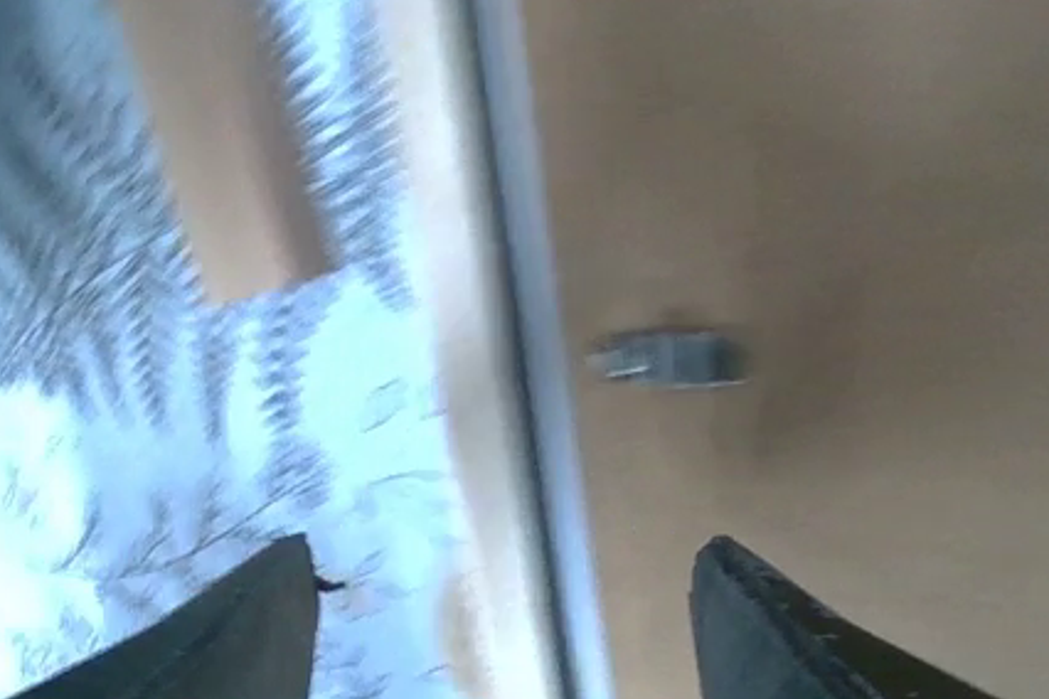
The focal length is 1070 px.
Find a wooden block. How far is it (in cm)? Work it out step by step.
Location: (210, 77)
Edges: (147, 108), (282, 70)
Size in the image = √((282 − 147)² + (108 − 70)²) = 140 px
True size ≈ 2.7 cm
Distance = focal length × true size ÷ size in the image = 1070 × 2.7 ÷ 140 = 20.6 cm
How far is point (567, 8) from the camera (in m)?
0.152
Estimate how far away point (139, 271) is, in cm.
24.0
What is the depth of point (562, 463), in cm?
17.7
